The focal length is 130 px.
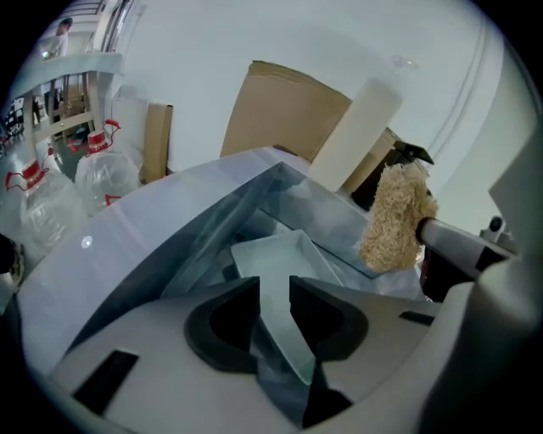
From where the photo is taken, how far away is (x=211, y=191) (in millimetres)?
99

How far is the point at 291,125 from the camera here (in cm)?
31.0

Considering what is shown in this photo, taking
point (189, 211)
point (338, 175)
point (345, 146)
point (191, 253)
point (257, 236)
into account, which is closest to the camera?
point (189, 211)

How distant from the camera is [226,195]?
105 millimetres

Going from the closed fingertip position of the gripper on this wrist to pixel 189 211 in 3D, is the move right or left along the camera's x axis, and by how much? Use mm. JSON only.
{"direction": "left", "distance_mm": 65}

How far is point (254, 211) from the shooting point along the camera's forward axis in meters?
0.29

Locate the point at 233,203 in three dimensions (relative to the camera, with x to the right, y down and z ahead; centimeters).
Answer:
(-4.2, -1.3, 13.0)

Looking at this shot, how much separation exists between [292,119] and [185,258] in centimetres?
38.6

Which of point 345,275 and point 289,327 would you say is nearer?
point 289,327

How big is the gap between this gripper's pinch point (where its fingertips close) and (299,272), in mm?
141

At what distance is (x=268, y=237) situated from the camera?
21.1 cm

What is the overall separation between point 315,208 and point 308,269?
127 mm

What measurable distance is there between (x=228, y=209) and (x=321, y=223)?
21.5 cm

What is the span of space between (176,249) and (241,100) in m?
0.45

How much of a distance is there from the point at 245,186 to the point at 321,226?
0.21m

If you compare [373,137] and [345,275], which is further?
[345,275]

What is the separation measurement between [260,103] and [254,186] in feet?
1.04

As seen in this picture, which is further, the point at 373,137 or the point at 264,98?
the point at 264,98

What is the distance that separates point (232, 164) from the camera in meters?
0.14

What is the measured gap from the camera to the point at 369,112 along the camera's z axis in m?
0.14

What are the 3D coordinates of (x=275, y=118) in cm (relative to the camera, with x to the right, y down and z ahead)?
(0.4, -27.6, 31.3)

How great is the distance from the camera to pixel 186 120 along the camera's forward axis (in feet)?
1.33

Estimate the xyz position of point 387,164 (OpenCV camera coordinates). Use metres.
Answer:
(0.241, -0.109, 0.208)

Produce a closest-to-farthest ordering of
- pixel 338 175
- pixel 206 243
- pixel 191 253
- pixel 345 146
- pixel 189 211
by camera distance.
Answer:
pixel 189 211 < pixel 191 253 < pixel 206 243 < pixel 345 146 < pixel 338 175

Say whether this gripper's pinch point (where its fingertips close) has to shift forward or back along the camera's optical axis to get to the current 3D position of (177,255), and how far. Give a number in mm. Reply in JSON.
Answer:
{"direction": "back", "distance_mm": 31}

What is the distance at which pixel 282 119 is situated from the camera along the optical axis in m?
0.31

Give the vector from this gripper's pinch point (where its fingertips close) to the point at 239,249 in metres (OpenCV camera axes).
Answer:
(-0.057, -0.004, 0.068)
